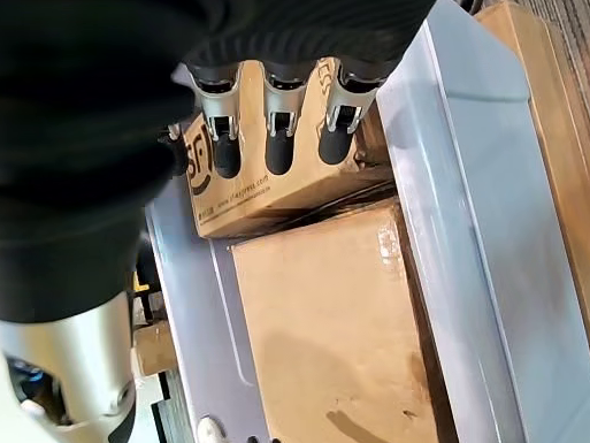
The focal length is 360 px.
Q: distance camera pixel x=466, y=375
I need it in centimeters.
A: 17.8 cm
Q: Pixel x=276, y=279 further away than pixel x=357, y=401? Answer yes or no.
A: yes
Q: Please tell me the depth of pixel x=305, y=39 as seen from the camera. I need it in centimeters.
A: 7.7 cm
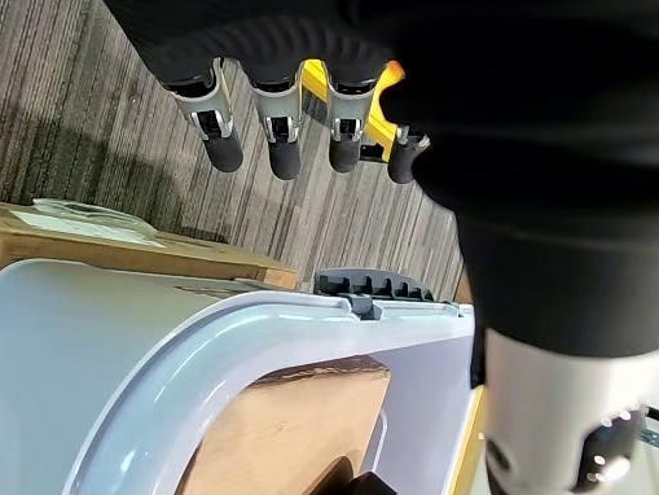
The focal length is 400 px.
Q: distance camera pixel x=187, y=189
I need it in centimeters.
A: 63.9 cm
Q: Pixel x=338, y=121 further away than pixel x=565, y=366? Answer yes or no.
A: yes
Q: Please tell me the depth of pixel x=345, y=314 as seen from the camera. I need it in centimeters.
A: 18.8 cm
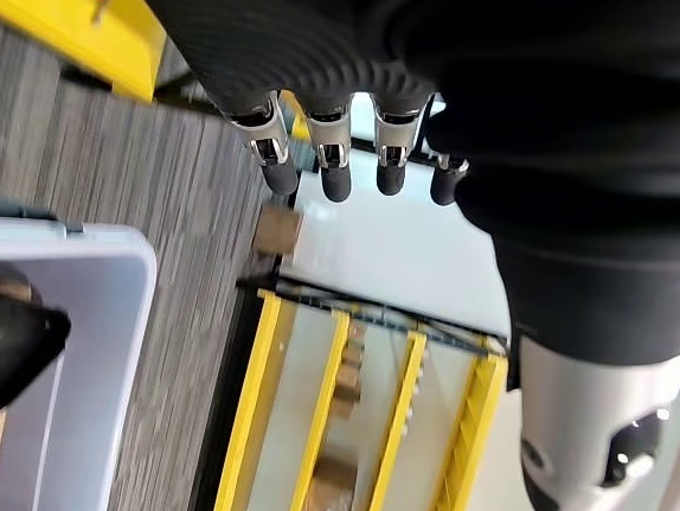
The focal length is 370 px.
Q: distance camera pixel x=148, y=140
I need it in centimeters.
A: 96.2 cm
Q: Pixel x=209, y=146 further away than pixel x=662, y=401? Answer yes or no.
A: yes
Q: Please tell me the depth of pixel x=305, y=0 as seen from the camera. I need it in centimeters.
A: 6.6 cm
